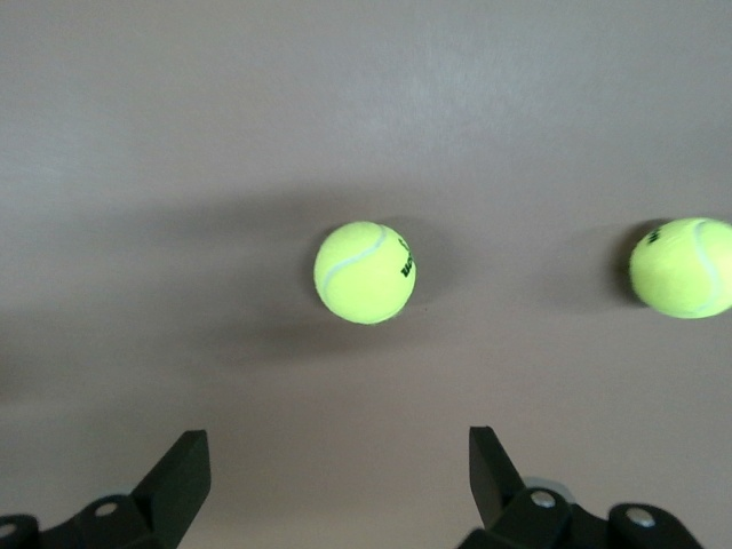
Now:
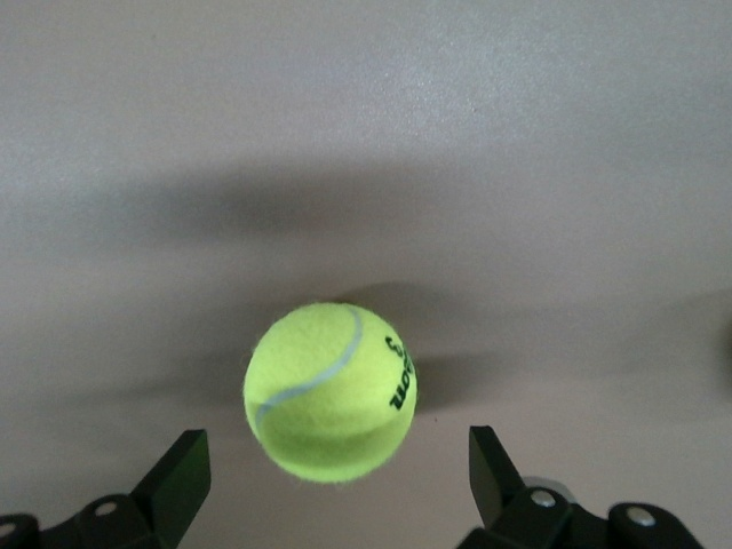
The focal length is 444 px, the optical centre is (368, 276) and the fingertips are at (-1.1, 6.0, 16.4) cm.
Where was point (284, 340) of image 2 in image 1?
[343, 235]
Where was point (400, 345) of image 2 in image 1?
[406, 245]
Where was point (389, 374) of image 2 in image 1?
[400, 257]
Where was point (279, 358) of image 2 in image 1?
[340, 245]
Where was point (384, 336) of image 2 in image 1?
[398, 238]
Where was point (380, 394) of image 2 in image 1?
[396, 262]
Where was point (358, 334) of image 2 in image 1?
[384, 234]
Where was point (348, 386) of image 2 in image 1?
[379, 256]
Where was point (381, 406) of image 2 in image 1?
[396, 273]
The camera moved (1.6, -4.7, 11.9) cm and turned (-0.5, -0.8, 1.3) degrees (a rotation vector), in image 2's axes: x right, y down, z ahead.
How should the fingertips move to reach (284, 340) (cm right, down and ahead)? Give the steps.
In image 1: (343, 235)
Lens distortion: small
Corrected for the turn = (343, 235) rotated by (0.5, 0.8, -1.3) degrees = (348, 232)
Disparity in y = 232 - 340 = -108 px
Pixels from centre = 232 - 276 = -44 px
Depth = (focal length * move down - pixels from centre * move ahead) / disparity = (444 * (-4.7) - (-44) * 11.9) / (-108) = (-2086.8 - (-523.6)) / (-108) = -1563.2 / (-108) = 14.5 cm
Right of the camera = (x - centre x) * depth / focal length = (284 - 368) * 14.5 / 444 = -2.7 cm
Down from the camera = (y - centre y) * depth / focal length = (340 - 276) * 14.5 / 444 = 2.1 cm
From the fingertips = (right, down, depth) - fingertips = (-2.7, 2.1, 14.5) - (-1.1, 6.0, 16.4) = (-1.6, -3.9, -1.9) cm
If I closed now, would that point be between the fingertips? no
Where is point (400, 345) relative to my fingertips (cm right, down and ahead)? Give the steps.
In image 1: (406, 245)
Lens distortion: small
Corrected for the turn = (406, 245) rotated by (0.5, 0.8, -1.3) degrees = (412, 240)
Disparity in y = 240 - 345 = -105 px
Pixels from centre = 240 - 276 = -36 px
Depth = (focal length * move down - pixels from centre * move ahead) / disparity = (444 * (-4.7) - (-36) * 11.9) / (-105) = (-2086.8 - (-428.4)) / (-105) = -1658.4 / (-105) = 15.8 cm
Right of the camera = (x - centre x) * depth / focal length = (400 - 368) * 15.8 / 444 = 1.1 cm
Down from the camera = (y - centre y) * depth / focal length = (345 - 276) * 15.8 / 444 = 2.5 cm
From the fingertips = (right, down, depth) - fingertips = (1.1, 2.5, 15.8) - (-1.1, 6.0, 16.4) = (2.2, -3.5, -0.6) cm
If I closed now, would that point be between the fingertips? no
